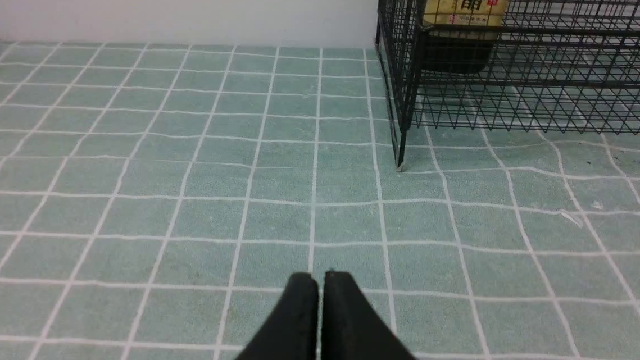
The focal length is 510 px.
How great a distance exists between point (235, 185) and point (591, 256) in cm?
24.9

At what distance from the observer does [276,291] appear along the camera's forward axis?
0.302m

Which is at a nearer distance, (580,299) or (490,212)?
(580,299)

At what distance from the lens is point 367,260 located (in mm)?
325

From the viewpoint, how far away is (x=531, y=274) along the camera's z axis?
1.061 feet

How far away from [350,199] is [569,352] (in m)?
0.166

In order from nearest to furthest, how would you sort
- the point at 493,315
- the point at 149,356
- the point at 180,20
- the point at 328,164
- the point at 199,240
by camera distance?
the point at 149,356 < the point at 493,315 < the point at 199,240 < the point at 328,164 < the point at 180,20

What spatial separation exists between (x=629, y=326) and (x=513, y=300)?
65 mm

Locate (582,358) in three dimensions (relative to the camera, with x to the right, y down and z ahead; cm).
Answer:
(14.2, 9.7, 27.8)

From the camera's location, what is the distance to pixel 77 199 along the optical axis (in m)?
0.358

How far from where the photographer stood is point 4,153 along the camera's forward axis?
0.396 metres

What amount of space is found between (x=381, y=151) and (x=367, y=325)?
33.6cm

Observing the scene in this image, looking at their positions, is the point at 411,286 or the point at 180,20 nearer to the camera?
the point at 411,286

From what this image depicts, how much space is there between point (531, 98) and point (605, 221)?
170 mm

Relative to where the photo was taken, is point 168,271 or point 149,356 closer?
point 149,356

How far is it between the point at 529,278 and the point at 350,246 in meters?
0.112

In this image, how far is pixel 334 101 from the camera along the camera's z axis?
1.576 feet

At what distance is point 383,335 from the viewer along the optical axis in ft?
0.285

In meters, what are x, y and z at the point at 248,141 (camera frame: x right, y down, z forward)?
(-0.060, -0.032, 0.424)

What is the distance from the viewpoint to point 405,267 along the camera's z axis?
1.056 feet

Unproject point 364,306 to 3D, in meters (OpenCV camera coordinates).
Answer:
(0.009, 0.024, 0.097)

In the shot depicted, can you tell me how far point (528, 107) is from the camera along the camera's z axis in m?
0.483

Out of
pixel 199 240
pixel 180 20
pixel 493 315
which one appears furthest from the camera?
pixel 180 20
